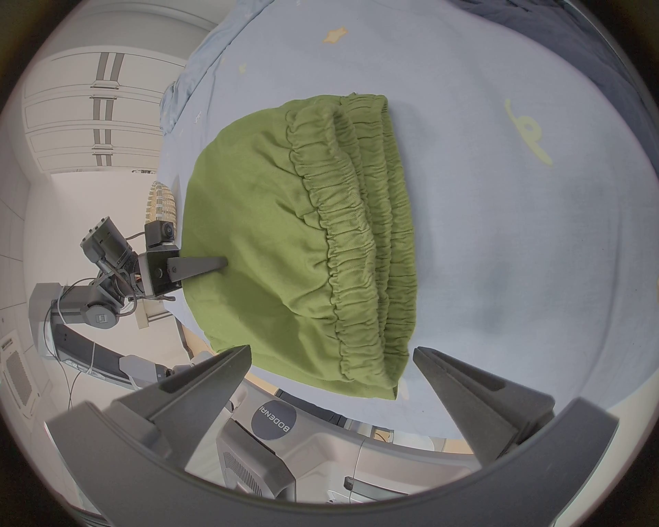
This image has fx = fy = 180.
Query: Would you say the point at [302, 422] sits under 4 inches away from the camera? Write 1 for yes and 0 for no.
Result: 0
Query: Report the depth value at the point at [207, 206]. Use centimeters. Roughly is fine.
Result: The point at [207, 206] sits about 16 centimeters away.
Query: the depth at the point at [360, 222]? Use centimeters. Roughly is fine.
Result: Approximately 9 centimeters.
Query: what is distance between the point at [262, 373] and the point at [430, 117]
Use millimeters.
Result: Roughly 361 millimeters in a straight line.
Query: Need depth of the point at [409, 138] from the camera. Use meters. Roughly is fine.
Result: The depth is 0.10 meters.
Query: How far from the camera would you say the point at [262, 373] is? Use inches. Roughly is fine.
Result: The depth is 10 inches.
